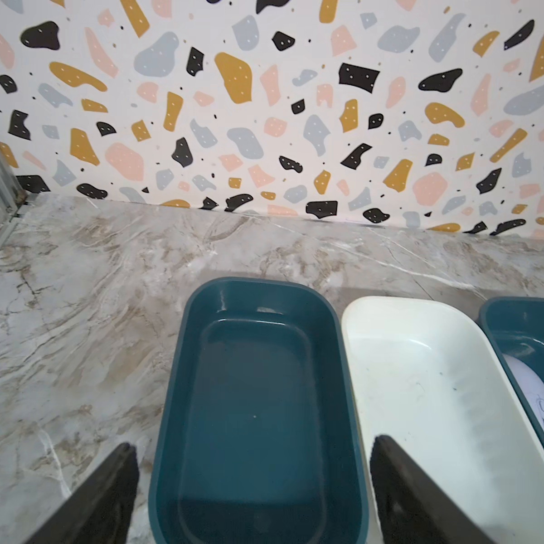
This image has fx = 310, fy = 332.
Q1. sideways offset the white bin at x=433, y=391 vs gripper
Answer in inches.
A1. right: 8.4

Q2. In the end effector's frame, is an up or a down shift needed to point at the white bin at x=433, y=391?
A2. down

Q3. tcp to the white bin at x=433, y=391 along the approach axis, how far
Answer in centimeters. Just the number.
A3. 19.9

